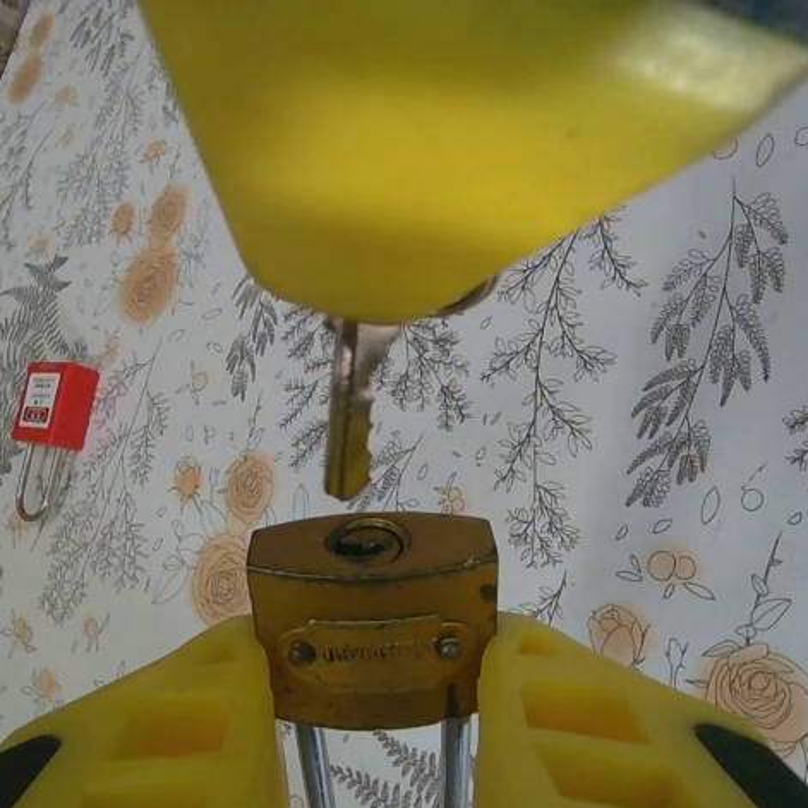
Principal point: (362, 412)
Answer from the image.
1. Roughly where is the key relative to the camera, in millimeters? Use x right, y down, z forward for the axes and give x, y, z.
(-1, 0, 67)
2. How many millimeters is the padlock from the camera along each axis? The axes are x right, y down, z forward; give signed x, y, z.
(1, 24, 77)
